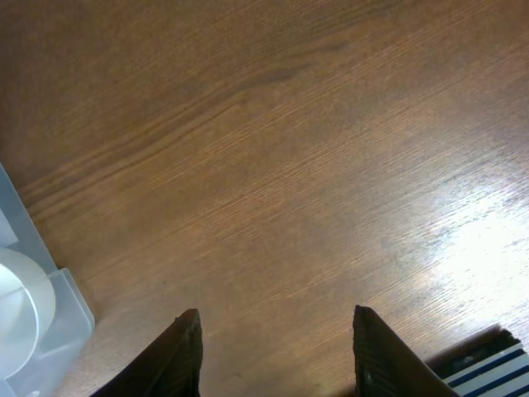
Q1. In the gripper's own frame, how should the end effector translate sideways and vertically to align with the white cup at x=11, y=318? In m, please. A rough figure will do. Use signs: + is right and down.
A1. (-0.23, 0.16)

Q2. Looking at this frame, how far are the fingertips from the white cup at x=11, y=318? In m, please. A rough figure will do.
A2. 0.33

